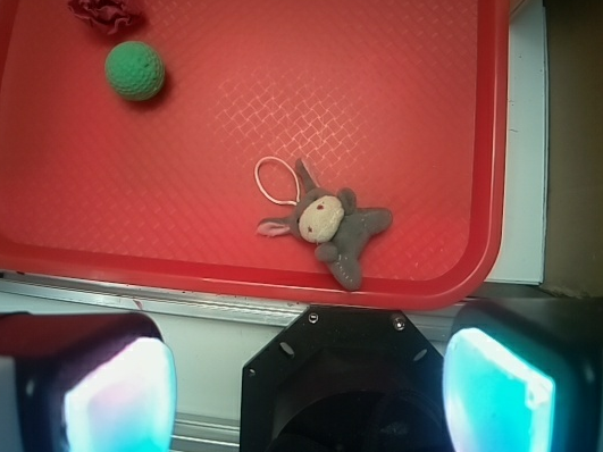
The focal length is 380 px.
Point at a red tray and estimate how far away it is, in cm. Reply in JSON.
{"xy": [236, 2], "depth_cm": 28.8}
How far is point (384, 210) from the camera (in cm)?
26.6
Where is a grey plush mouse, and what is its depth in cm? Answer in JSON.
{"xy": [328, 220], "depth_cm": 24.1}
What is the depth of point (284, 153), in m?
0.280
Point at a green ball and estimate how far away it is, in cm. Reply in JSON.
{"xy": [134, 72], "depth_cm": 25.0}
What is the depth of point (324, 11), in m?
0.287
